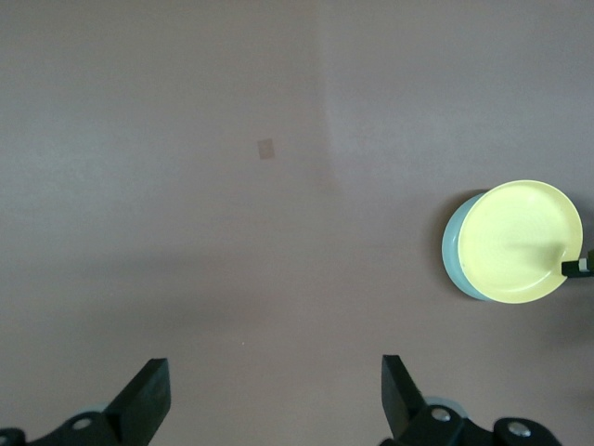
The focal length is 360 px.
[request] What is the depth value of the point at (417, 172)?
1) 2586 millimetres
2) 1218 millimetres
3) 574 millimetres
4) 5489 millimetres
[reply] 3)
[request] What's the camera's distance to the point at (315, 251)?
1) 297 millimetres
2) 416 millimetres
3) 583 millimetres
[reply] 3)
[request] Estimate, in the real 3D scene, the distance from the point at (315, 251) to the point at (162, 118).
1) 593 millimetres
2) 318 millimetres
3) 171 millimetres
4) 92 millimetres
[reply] 2)
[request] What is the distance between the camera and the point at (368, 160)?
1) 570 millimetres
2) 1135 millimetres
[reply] 1)
